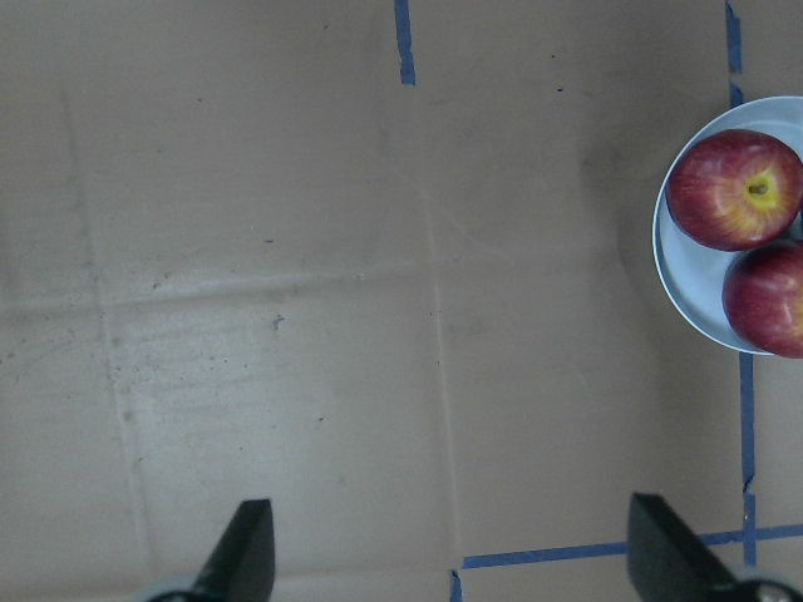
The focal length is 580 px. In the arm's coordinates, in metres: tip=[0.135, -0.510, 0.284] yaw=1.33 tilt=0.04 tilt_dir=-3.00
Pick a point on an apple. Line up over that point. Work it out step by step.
Apple: pixel (734, 188)
Spot straight below the gripper: (427, 356)
Gap right in the image ≈ 0.191 m
Gap up in the image ≈ 0.113 m
Image right, in the arm's axes = (cos(yaw), sin(yaw)) = (cos(1.33), sin(1.33)) = (0.238, 0.971)
Image up, in the arm's axes = (-sin(yaw), cos(yaw)) = (-0.971, 0.238)
Move = gap right · image right + gap up · image up = 0.191 · (0.238, 0.971) + 0.113 · (-0.971, 0.238) = (-0.064, 0.212) m
New position = tip + move = (0.135, -0.510) + (-0.064, 0.212) = (0.071, -0.298) m
Length of the move = √((-0.064)² + 0.212²) = 0.221 m
Lined up to begin with (within 0.02 m)? 0.221 ≥ 0.02, so no
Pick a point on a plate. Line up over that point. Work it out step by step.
Plate: pixel (693, 269)
Spot straight below the gripper: (427, 356)
Gap right in the image ≈ 0.195 m
Gap up in the image ≈ 0.062 m
Image right, in the arm's axes = (cos(yaw), sin(yaw)) = (cos(1.33), sin(1.33)) = (0.238, 0.971)
Image up, in the arm's axes = (-sin(yaw), cos(yaw)) = (-0.971, 0.238)
Move = gap right · image right + gap up · image up = 0.195 · (0.238, 0.971) + 0.062 · (-0.971, 0.238) = (-0.014, 0.204) m
New position = tip + move = (0.135, -0.510) + (-0.014, 0.204) = (0.121, -0.306) m
Length of the move = √((-0.014)² + 0.204²) = 0.204 m
Lined up to begin with (within 0.02 m)? 0.204 ≥ 0.02, so no
